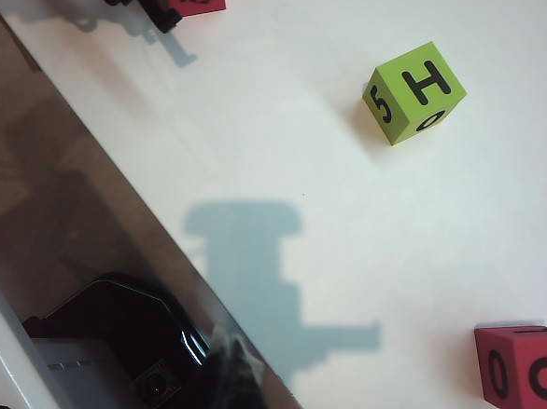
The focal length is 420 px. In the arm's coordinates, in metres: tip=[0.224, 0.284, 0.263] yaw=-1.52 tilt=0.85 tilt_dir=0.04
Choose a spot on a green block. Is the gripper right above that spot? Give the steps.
Green block: pixel (411, 92)
Going straight down, the gripper lands at: (254, 325)
Offset right in the picture ≈ 0.114 m
Offset up in the picture ≈ 0.168 m
Picture right, in the arm's axes = (cos(yaw), sin(yaw)) = (cos(-1.52), sin(-1.52)) = (0.051, -0.999)
Picture up, in the arm's axes = (-sin(yaw), cos(yaw)) = (0.999, 0.051)
Move = offset right × picture right + offset up × picture up = 0.114 × (0.051, -0.999) + 0.168 × (0.999, 0.051) = (0.174, -0.105) m
Goal = tip + move = (0.224, 0.284) + (0.174, -0.105) = (0.398, 0.179) m
Distance to move = √(0.174² + (-0.105)²) = 0.203 m
Lined up (within 0.02 m)? 0.203 ≥ 0.02, so no
